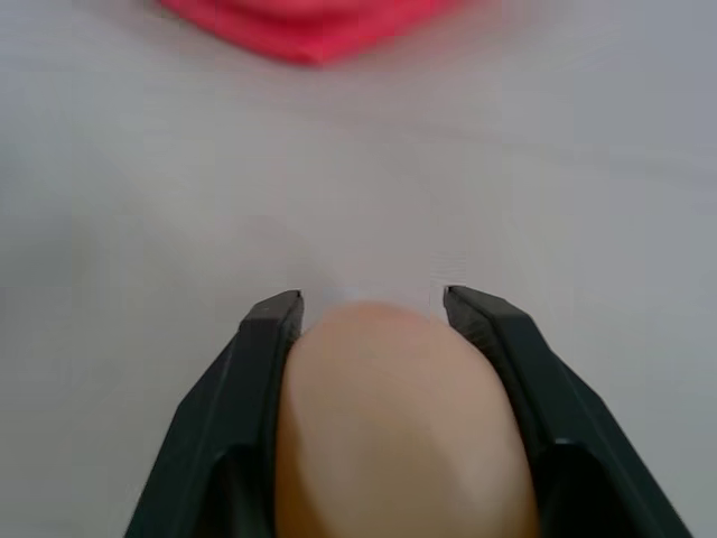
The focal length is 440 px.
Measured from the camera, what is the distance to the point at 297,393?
64 millimetres

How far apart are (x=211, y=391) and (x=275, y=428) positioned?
0.034ft

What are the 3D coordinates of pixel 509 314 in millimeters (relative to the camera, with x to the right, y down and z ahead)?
(27, 8, 75)

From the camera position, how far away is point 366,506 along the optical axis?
5.5cm

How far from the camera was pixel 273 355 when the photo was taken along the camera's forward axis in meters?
0.068

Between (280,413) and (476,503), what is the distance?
29 millimetres

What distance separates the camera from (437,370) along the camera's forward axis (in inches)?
2.52

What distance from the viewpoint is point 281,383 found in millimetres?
67

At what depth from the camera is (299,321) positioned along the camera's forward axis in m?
0.086

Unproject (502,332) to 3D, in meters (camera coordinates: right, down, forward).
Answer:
(0.024, 0.010, 0.071)

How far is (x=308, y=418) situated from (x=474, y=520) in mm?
25

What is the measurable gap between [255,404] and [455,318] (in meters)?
0.047

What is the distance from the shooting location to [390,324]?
0.070 m

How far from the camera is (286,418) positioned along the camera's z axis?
2.48 inches

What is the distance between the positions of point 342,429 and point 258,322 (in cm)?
2.4

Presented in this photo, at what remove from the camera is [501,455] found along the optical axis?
5.8 centimetres

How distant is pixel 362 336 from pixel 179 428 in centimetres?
2.8

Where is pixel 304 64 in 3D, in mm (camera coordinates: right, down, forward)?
(-26, -109, 235)
